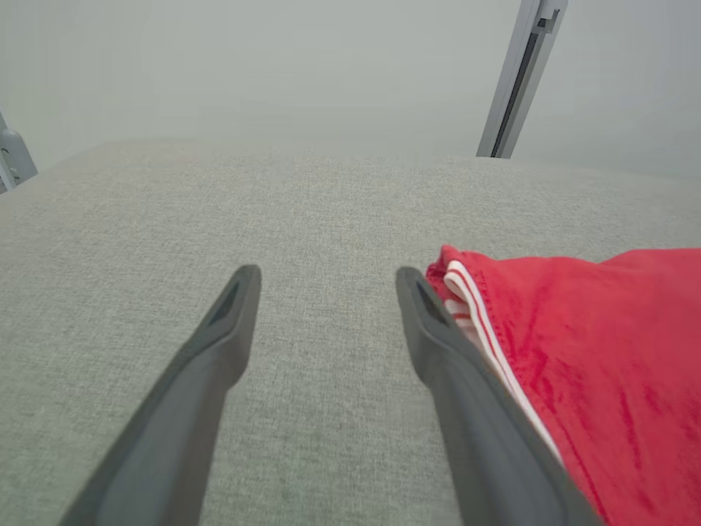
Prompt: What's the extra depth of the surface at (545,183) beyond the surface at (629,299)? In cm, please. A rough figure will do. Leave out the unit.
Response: 16

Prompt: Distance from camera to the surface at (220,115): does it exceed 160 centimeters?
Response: no

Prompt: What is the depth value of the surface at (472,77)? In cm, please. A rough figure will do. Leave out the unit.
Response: 62

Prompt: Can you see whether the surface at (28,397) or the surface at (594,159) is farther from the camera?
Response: surface at (594,159)

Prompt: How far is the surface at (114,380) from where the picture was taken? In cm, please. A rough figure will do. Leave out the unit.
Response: 16

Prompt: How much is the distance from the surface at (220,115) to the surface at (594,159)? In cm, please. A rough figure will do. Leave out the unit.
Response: 74

